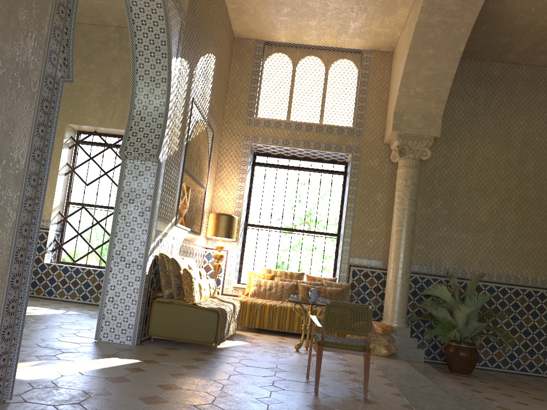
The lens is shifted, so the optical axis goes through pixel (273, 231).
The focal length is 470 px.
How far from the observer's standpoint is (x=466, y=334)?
11207 mm

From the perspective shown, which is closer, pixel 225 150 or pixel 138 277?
pixel 138 277

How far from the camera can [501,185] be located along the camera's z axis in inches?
501

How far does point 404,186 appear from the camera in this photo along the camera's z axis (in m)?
12.0

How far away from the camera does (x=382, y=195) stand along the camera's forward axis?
1287 cm

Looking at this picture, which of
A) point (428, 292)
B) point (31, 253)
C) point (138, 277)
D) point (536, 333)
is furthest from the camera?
point (536, 333)

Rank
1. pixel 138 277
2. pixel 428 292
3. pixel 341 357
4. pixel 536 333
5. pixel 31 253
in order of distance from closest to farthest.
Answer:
pixel 31 253 → pixel 138 277 → pixel 341 357 → pixel 428 292 → pixel 536 333

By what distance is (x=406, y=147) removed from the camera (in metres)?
11.9

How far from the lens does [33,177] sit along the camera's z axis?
4397 millimetres

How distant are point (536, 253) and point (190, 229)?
9042mm

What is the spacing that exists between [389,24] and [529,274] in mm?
7425

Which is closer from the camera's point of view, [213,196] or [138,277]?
[138,277]

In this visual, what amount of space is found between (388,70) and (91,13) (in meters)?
8.38

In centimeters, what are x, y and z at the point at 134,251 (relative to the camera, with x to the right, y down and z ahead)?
(-233, 33, 796)

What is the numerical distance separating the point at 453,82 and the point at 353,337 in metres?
7.68

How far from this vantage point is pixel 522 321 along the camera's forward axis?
12.4 meters

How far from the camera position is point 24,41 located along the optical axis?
405 centimetres

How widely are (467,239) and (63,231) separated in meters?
11.4

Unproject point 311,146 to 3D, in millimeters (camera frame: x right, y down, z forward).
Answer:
(1056, -2364, 13082)

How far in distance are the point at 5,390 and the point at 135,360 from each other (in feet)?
8.18

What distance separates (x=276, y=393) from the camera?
19.2ft

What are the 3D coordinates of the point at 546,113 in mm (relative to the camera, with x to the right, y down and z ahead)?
(7412, -3194, 12856)
